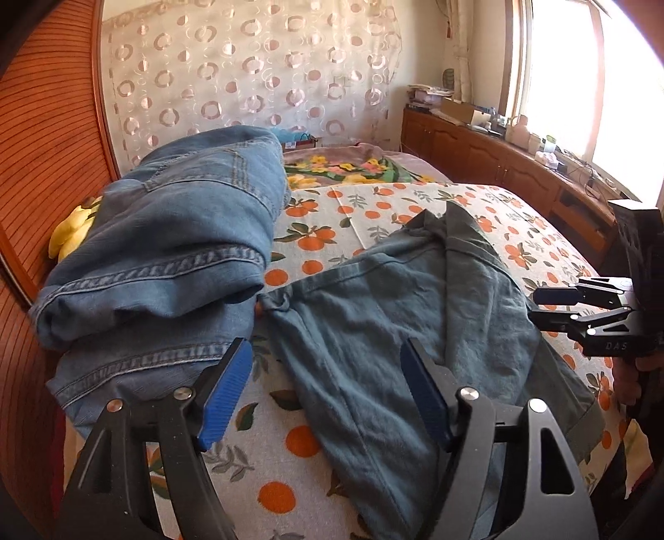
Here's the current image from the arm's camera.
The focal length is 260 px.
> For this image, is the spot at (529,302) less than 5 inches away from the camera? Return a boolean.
False
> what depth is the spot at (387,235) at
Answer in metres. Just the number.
0.268
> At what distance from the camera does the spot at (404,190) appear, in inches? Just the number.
14.0
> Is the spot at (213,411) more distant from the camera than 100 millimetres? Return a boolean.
False
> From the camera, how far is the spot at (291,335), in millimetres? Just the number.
166
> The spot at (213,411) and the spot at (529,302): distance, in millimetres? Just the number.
272
